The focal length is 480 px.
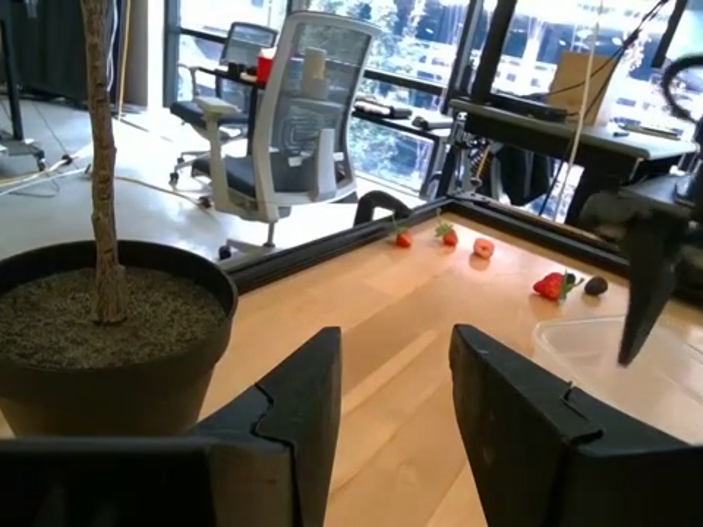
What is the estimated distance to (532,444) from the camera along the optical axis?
0.221 ft

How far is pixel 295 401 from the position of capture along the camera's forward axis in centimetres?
7.0

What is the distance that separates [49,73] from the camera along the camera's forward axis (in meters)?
3.903

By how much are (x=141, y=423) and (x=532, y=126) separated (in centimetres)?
106.7

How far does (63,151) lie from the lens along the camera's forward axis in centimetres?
322.6

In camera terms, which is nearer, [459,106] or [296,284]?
[296,284]

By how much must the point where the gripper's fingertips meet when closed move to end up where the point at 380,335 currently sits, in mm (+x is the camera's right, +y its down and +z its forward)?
(16, 46, 326)

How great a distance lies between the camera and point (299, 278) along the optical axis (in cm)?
50.6

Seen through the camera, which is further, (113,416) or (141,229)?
(141,229)

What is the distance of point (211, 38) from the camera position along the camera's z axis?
377.8 centimetres

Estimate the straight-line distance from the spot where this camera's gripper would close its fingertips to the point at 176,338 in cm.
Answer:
16.5

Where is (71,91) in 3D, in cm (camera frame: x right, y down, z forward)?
(-233.5, -143.2, 393.4)

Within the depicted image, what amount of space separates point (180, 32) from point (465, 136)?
357.3 cm

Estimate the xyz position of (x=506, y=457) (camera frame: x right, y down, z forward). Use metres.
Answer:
(0.025, 0.032, 0.077)

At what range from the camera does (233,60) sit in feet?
9.193

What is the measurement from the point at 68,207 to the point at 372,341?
2749 millimetres

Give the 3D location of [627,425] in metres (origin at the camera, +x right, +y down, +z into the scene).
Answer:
(0.037, 0.022, 0.063)

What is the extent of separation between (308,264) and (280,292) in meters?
0.070

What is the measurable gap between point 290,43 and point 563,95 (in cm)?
82.1

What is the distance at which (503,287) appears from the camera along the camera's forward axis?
0.581 m

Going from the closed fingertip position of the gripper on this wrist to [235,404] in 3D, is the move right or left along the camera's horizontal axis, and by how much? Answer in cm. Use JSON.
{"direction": "left", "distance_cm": 2.7}

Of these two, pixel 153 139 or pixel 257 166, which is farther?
pixel 153 139

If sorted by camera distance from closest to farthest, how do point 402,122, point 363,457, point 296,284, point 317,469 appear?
1. point 317,469
2. point 363,457
3. point 296,284
4. point 402,122

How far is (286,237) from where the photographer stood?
2.296 meters

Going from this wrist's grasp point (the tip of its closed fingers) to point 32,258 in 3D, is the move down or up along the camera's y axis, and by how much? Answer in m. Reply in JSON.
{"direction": "up", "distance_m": 0.023}

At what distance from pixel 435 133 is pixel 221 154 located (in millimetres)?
877

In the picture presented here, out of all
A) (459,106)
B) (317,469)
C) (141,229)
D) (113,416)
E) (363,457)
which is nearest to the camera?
(317,469)
